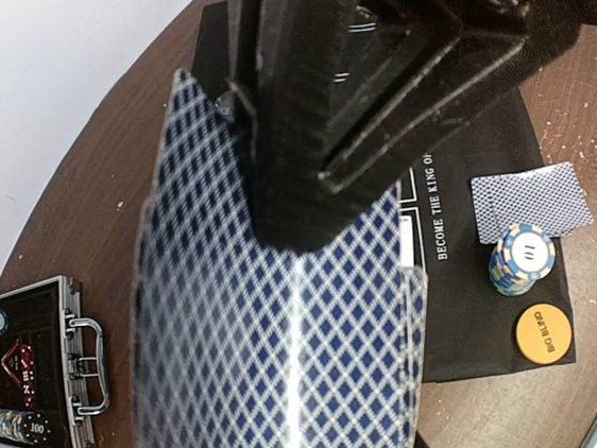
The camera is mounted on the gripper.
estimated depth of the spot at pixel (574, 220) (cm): 23.3
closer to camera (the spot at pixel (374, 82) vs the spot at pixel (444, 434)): spot at pixel (374, 82)
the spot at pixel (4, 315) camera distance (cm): 37.5
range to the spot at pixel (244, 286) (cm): 6.1
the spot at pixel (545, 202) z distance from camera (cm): 25.2
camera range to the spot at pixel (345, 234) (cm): 6.5
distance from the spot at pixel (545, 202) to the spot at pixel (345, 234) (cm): 27.5
